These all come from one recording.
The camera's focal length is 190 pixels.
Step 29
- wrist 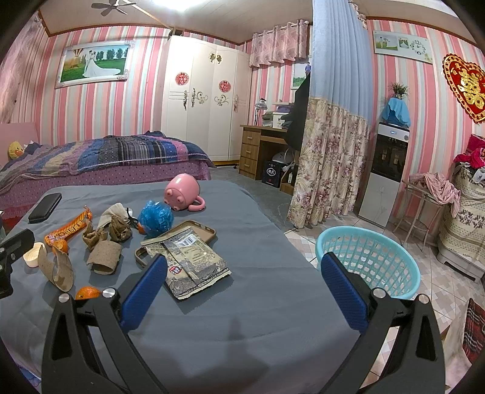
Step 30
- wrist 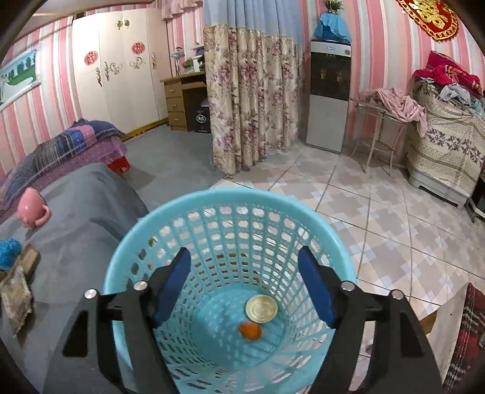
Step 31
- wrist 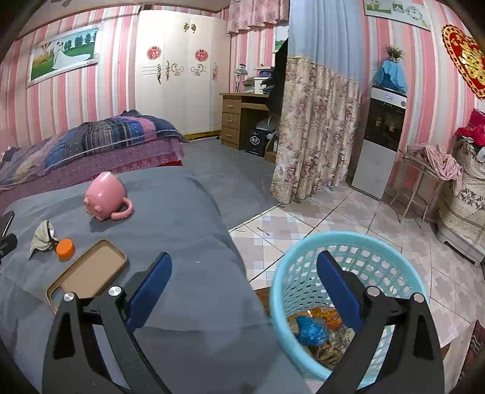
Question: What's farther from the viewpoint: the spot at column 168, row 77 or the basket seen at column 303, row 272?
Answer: spot at column 168, row 77

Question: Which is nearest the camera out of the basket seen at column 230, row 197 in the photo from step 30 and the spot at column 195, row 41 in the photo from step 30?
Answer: basket seen at column 230, row 197 in the photo from step 30

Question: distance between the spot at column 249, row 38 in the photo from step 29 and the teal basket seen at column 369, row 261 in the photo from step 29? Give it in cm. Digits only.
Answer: 403

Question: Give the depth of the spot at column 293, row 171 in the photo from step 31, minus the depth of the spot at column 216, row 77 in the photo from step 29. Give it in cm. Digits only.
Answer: -146

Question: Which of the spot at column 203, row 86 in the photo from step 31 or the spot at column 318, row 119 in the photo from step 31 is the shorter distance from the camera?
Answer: spot at column 318, row 119 in the photo from step 31

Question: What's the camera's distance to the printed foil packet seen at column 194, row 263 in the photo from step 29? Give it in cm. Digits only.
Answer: 25

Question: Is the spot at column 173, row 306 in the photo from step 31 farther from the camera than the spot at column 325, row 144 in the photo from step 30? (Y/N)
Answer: N.

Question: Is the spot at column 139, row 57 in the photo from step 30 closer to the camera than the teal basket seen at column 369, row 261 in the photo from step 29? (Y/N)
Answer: N.

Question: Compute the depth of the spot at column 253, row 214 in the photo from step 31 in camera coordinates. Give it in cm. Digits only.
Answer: 117

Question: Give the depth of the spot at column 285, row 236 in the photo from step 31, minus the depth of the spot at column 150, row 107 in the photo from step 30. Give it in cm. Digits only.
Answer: -138

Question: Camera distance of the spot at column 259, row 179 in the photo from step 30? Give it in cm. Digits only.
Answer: 120

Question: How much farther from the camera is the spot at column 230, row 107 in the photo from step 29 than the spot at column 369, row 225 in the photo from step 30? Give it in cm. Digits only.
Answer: 208

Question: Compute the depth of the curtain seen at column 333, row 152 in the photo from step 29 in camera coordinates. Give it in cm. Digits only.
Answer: 121

